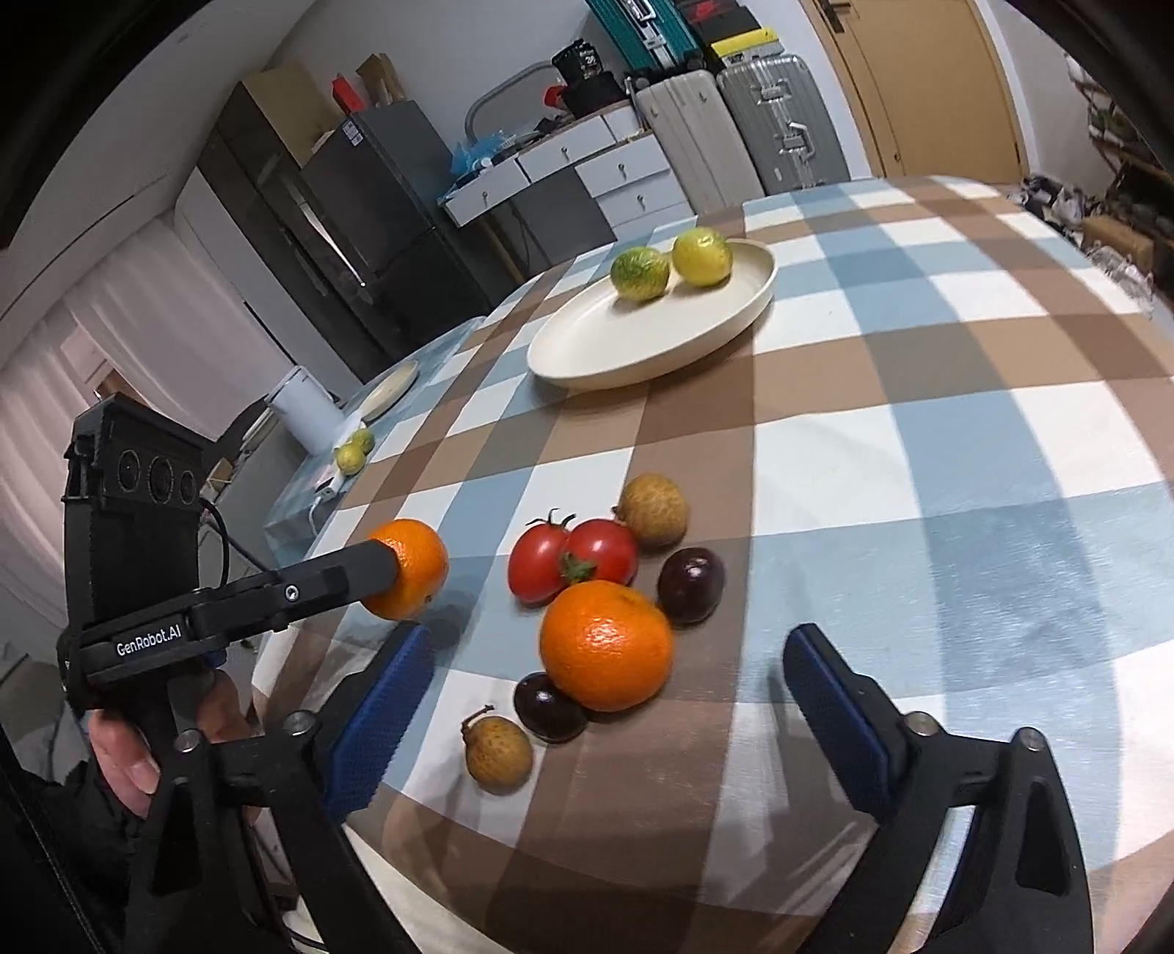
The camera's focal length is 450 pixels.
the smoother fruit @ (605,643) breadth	1.6 in
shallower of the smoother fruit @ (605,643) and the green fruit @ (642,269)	The smoother fruit
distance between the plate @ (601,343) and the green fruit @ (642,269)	2.7 in
